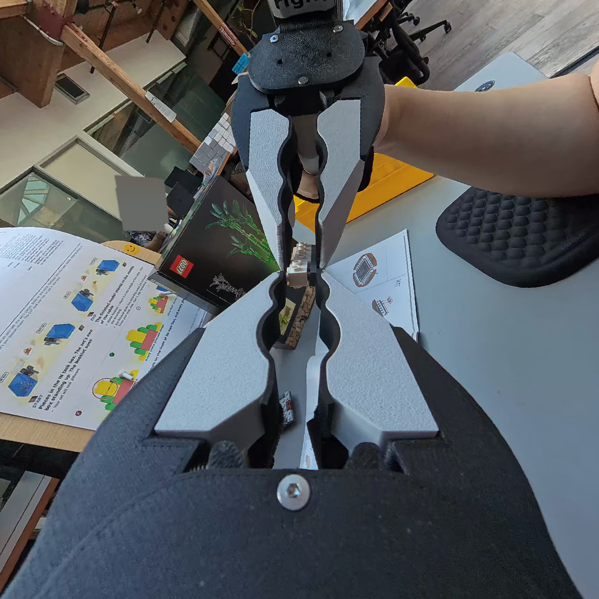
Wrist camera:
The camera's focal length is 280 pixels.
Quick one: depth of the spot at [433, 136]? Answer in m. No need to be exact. around 0.25 m
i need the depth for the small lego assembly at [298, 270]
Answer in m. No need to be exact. around 0.14 m
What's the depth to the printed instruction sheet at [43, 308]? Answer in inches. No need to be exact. around 16 in
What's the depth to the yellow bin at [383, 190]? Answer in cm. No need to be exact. around 52 cm
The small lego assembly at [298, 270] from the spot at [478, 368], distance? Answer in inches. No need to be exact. around 10 in
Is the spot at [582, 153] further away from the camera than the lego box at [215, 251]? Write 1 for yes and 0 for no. 0
